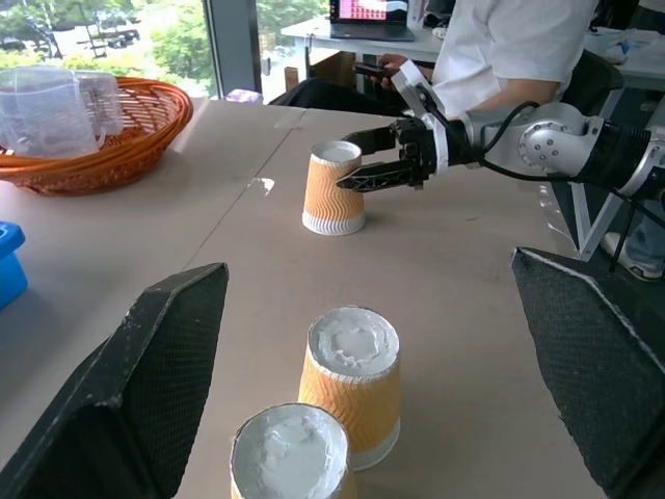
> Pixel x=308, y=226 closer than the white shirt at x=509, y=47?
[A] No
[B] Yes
[B] Yes
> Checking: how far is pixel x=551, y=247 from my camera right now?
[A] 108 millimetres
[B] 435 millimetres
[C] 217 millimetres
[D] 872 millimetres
[B] 435 millimetres
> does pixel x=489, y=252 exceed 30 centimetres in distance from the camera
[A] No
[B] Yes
[B] Yes
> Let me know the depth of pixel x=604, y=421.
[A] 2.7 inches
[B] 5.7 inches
[A] 2.7 inches
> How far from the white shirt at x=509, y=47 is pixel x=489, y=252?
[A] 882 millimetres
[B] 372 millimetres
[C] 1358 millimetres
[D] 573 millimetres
[B] 372 millimetres
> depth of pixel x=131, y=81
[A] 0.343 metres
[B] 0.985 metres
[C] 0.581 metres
[C] 0.581 metres
